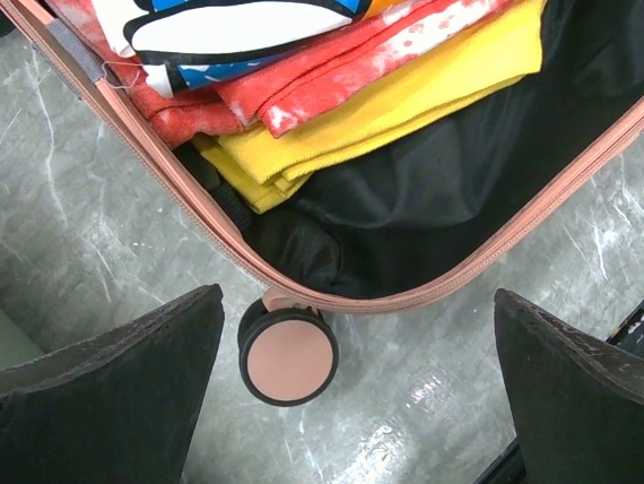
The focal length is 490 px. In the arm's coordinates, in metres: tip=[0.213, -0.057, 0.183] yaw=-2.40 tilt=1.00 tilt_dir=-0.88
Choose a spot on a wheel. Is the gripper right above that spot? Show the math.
Wheel: pixel (286, 336)
Going straight down, the gripper lands at: (348, 293)
Error right in the picture ≈ -0.032 m
Error up in the picture ≈ -0.024 m
Picture right, in the arm's axes = (cos(yaw), sin(yaw)) = (cos(-2.40), sin(-2.40)) = (-0.737, -0.675)
Picture up, in the arm's axes = (-sin(yaw), cos(yaw)) = (0.675, -0.737)
Move = error right × picture right + error up × picture up = -0.032 × (-0.737, -0.675) + (-0.024) × (0.675, -0.737) = (0.007, 0.039) m
New position = tip + move = (0.213, -0.057) + (0.007, 0.039) = (0.220, -0.018) m
Distance to move = √(0.007² + 0.039²) = 0.040 m
Lined up (within 0.02 m)? 0.040 ≥ 0.02, so no
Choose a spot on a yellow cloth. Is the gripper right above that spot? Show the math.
Yellow cloth: pixel (481, 60)
Going straight down, the gripper lands at: (348, 293)
Error right in the picture ≈ 0.076 m
Error up in the picture ≈ 0.134 m
Picture right, in the arm's axes = (cos(yaw), sin(yaw)) = (cos(-2.40), sin(-2.40)) = (-0.737, -0.675)
Picture up, in the arm's axes = (-sin(yaw), cos(yaw)) = (0.675, -0.737)
Move = error right × picture right + error up × picture up = 0.076 × (-0.737, -0.675) + 0.134 × (0.675, -0.737) = (0.034, -0.150) m
New position = tip + move = (0.213, -0.057) + (0.034, -0.150) = (0.247, -0.207) m
Distance to move = √(0.034² + (-0.150)²) = 0.154 m
Lined up (within 0.02 m)? 0.154 ≥ 0.02, so no
